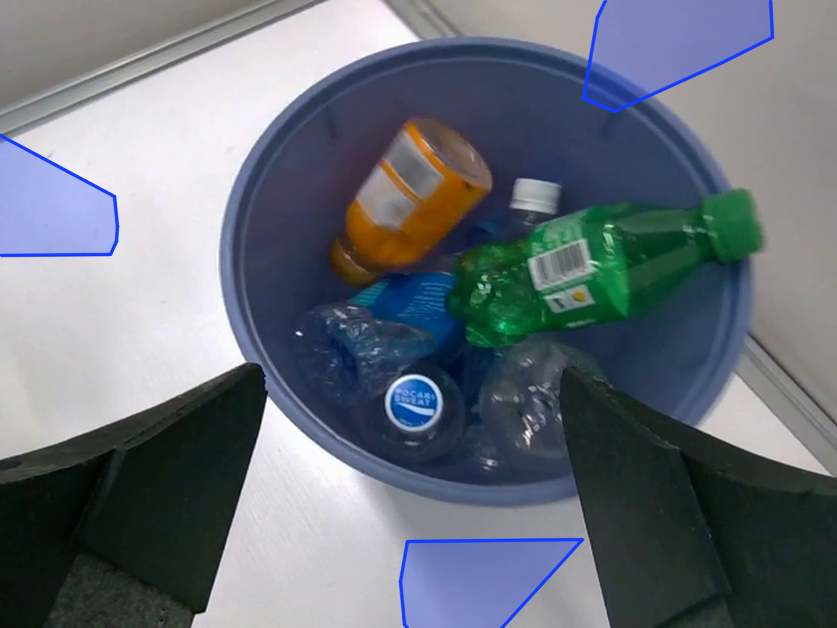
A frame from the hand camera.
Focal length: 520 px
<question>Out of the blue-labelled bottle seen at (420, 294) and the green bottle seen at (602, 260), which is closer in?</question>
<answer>the green bottle</answer>
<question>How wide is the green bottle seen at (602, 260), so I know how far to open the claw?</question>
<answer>0.054 meters</answer>
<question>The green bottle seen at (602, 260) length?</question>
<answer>0.158 meters</answer>
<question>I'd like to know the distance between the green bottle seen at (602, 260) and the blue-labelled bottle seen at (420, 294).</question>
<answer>0.122 meters</answer>
